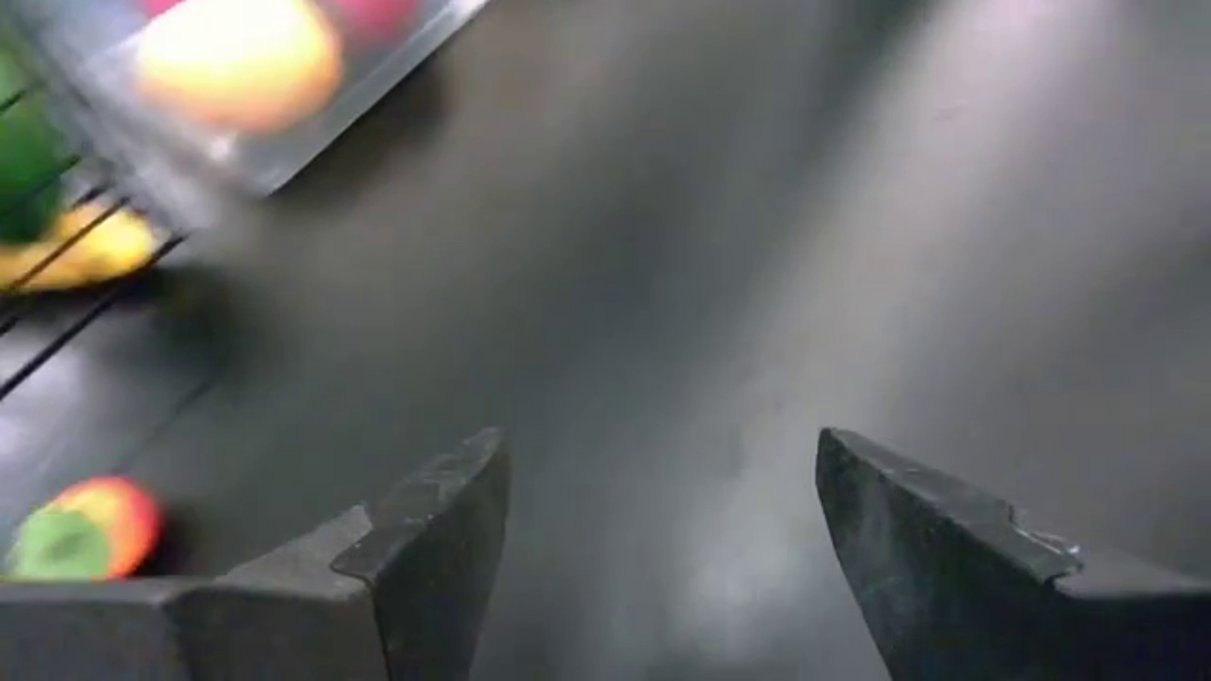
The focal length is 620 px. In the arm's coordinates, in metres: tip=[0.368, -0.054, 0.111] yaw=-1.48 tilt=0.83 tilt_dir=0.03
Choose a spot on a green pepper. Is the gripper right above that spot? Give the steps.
Green pepper: pixel (31, 159)
Going straight down, the gripper lands at: (620, 554)
Error right in the image ≈ -0.192 m
Error up in the image ≈ 0.107 m
Image right, in the arm's axes = (cos(yaw), sin(yaw)) = (cos(-1.48), sin(-1.48)) = (0.091, -0.996)
Image up, in the arm's axes = (-sin(yaw), cos(yaw)) = (0.996, 0.091)
Move = error right × image right + error up × image up = -0.192 × (0.091, -0.996) + 0.107 × (0.996, 0.091) = (0.089, 0.201) m
New position = tip + move = (0.368, -0.054) + (0.089, 0.201) = (0.457, 0.147) m
Length of the move = √(0.089² + 0.201²) = 0.220 m
Lined up (within 0.02 m)? 0.220 ≥ 0.02, so no
